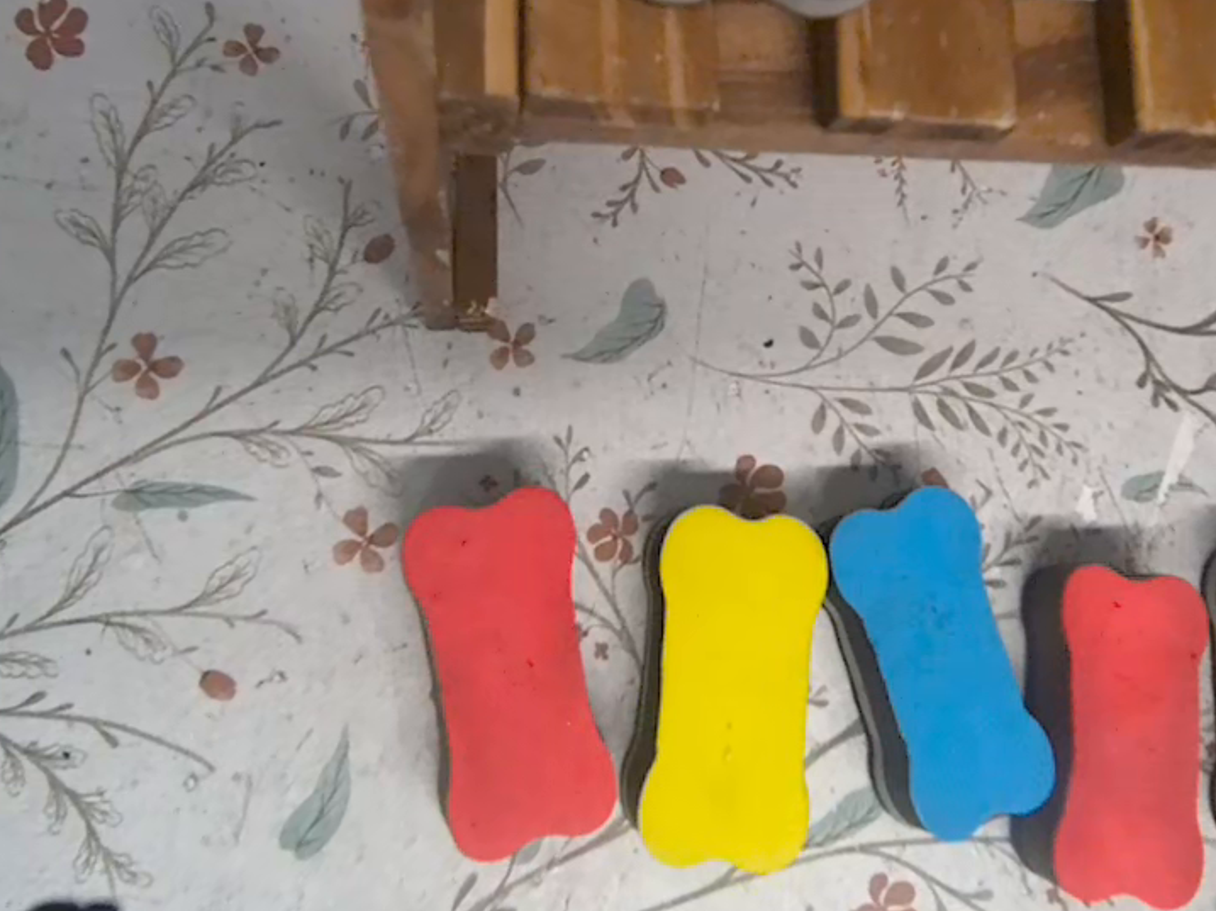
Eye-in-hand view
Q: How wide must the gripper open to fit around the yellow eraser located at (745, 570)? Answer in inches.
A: Best guess: 1.3 inches.
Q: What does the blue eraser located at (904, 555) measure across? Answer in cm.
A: Just about 3.5 centimetres.
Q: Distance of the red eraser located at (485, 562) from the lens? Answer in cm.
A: The camera is 24.6 centimetres from the red eraser located at (485, 562).
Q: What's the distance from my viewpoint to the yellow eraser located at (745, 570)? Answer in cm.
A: Approximately 25.7 centimetres.
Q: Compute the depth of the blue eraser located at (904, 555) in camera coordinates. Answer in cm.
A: The blue eraser located at (904, 555) sits about 26.5 centimetres away.
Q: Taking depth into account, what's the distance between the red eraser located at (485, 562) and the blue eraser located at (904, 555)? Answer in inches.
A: Straight line: 3.8 inches.
